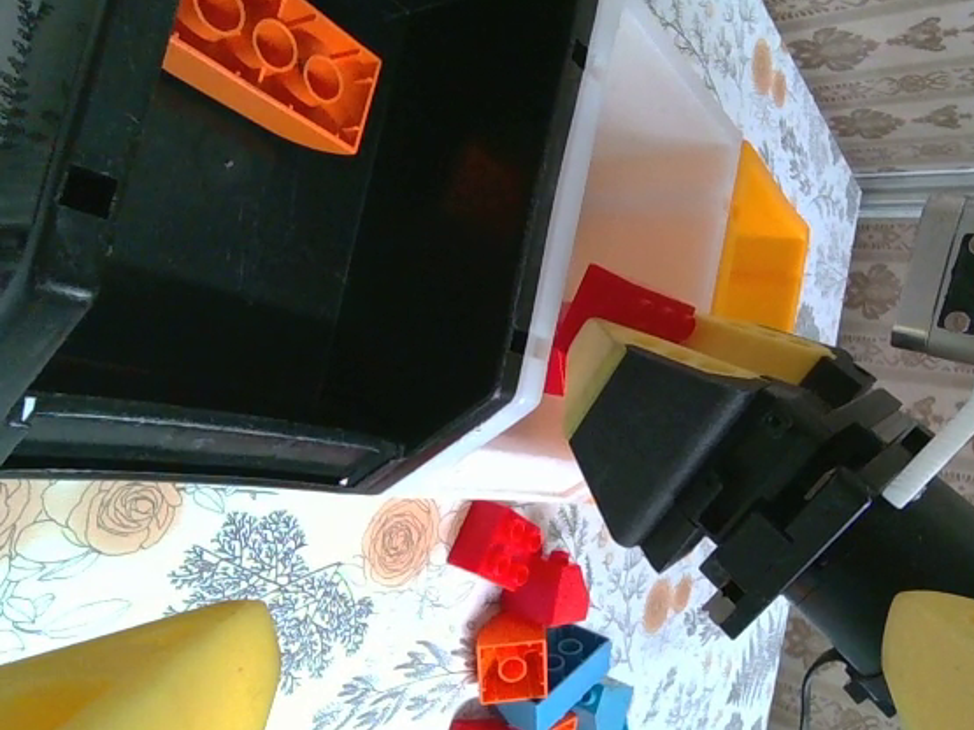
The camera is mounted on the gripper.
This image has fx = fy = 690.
### How far does the white container at (650, 150) sit from the gripper fingertips?
266 mm

### Is the gap between the fingertips and the black container at (264, 437) smaller than 160 mm?
yes

